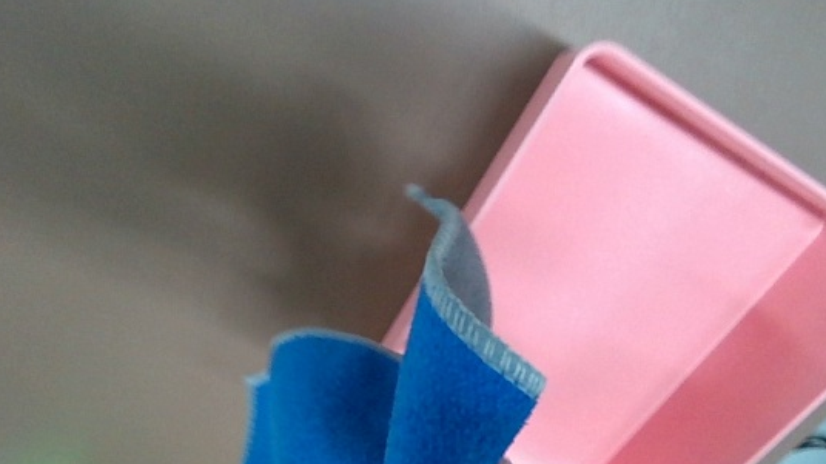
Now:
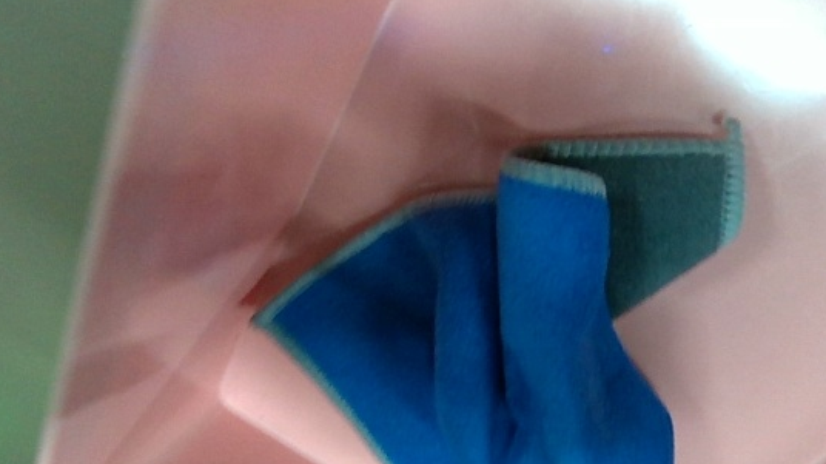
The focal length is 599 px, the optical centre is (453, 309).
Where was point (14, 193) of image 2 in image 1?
[238, 287]
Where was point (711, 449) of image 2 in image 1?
[631, 383]
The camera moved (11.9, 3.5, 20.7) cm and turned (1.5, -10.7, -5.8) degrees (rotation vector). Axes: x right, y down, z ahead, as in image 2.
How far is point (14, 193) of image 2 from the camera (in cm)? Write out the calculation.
In image 1: (238, 287)
Lens distortion: small
With the camera's turn undone = (238, 287) rotated by (-1.5, 10.7, 5.8) degrees = (360, 288)
Disparity in x = 360 − 14 = 346 px
Pixels from centre = 360 − 453 = -93 px
Depth = (focal length × move right − pixels from centre × move ahead) / disparity = (599 × 11.9 − (-93) × 20.7) / 346 = (7128.1 − (-1925.1)) / 346 = 9053.2 / 346 = 26.2 cm
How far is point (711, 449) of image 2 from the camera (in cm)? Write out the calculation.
In image 1: (631, 383)
Lens distortion: small
With the camera's turn undone = (631, 383) rotated by (-1.5, 10.7, 5.8) degrees = (752, 430)
Disparity in x = 752 − 711 = 41 px
Pixels from centre = 752 − 453 = 299 px
Depth = (focal length × move right − pixels from centre × move ahead) / disparity = (599 × 11.9 − 299 × 20.7) / 41 = (7128.1 − 6189.3) / 41 = 938.8 / 41 = 22.9 cm
